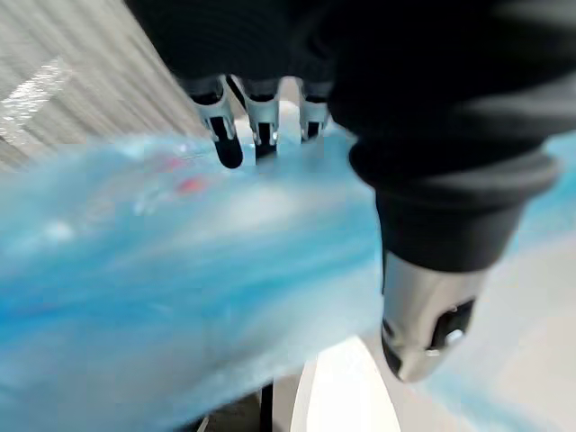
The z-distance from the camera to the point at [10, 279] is 21 centimeters.
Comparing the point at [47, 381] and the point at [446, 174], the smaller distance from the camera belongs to the point at [446, 174].
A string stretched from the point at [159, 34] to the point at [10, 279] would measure 26 centimeters.
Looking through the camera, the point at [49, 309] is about 20 centimeters away.
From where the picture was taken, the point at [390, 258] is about 6 centimeters away.
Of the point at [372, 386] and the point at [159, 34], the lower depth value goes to the point at [159, 34].
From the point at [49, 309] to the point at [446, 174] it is 27 centimeters.
